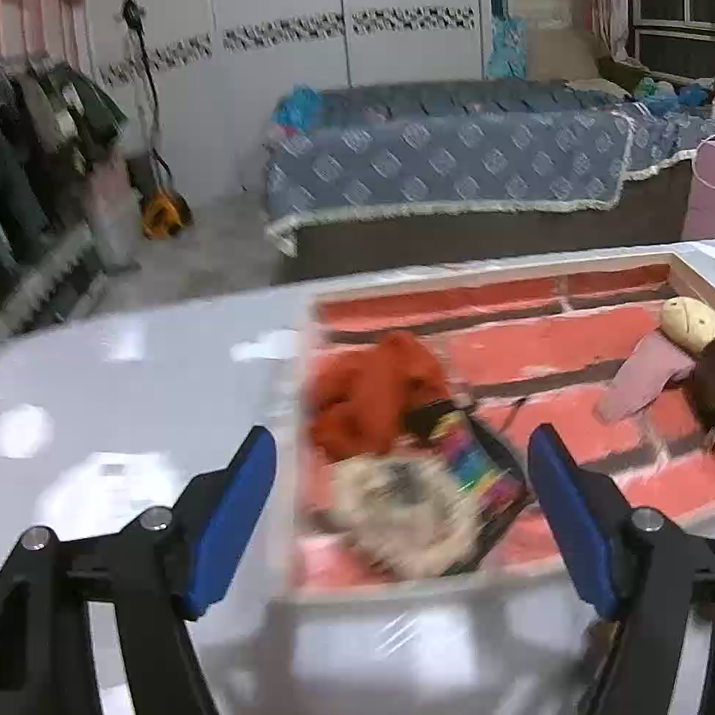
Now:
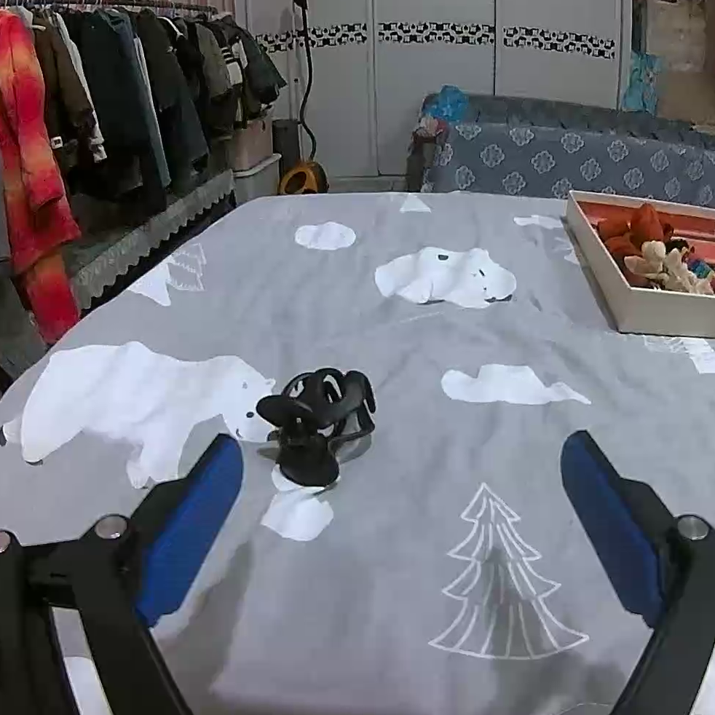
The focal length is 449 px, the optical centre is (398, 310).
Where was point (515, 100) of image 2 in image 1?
[373, 89]
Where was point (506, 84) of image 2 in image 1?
[361, 72]
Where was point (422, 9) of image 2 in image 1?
[266, 9]
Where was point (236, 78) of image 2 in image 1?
[70, 130]
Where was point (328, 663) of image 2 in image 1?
out of view
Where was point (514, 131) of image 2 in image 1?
[349, 137]
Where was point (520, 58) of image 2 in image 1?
[373, 43]
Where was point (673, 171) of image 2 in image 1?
[540, 145]
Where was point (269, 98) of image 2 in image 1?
[112, 137]
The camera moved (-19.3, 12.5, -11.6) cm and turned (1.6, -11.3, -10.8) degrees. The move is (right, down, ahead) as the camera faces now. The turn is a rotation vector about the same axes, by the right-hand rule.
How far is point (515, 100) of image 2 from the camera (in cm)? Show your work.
Match in image 1: (373, 89)
Lens distortion: too large to triangulate
Depth ≈ 301.1 cm
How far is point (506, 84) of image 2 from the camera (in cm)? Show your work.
Match in image 1: (361, 72)
Lens distortion: too large to triangulate
Depth ≈ 309.3 cm
